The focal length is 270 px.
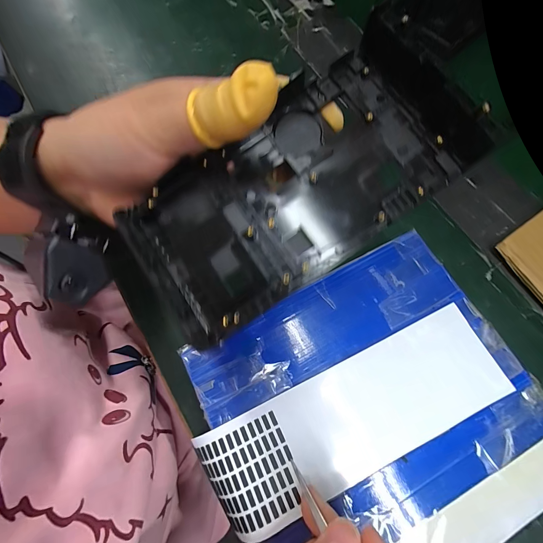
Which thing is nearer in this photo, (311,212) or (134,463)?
(311,212)

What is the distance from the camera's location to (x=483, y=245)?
0.23m

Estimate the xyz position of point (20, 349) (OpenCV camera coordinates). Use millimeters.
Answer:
(-130, 40, 143)

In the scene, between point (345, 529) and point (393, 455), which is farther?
point (393, 455)

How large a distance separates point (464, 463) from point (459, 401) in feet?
0.12

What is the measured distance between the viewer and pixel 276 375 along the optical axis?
0.19 metres

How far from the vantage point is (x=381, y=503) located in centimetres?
17.4

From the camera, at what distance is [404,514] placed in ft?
0.57

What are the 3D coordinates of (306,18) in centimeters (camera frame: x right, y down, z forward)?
(4.0, -28.8, 30.4)

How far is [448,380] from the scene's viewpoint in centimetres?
18.9

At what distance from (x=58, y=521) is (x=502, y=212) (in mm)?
351

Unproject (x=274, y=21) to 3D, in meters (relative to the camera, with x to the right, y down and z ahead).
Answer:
(0.004, -0.286, 0.305)

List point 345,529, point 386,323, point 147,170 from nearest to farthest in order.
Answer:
point 147,170 < point 345,529 < point 386,323

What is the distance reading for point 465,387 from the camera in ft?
0.61

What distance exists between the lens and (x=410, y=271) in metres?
0.21

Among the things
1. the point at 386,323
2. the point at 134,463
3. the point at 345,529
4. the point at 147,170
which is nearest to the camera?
the point at 147,170

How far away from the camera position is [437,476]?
17.8 cm

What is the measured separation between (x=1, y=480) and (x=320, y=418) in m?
0.16

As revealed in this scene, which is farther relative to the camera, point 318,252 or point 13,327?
point 13,327

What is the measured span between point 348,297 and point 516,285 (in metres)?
0.14

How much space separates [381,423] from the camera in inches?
7.27

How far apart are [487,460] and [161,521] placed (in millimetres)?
223

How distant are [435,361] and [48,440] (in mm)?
232
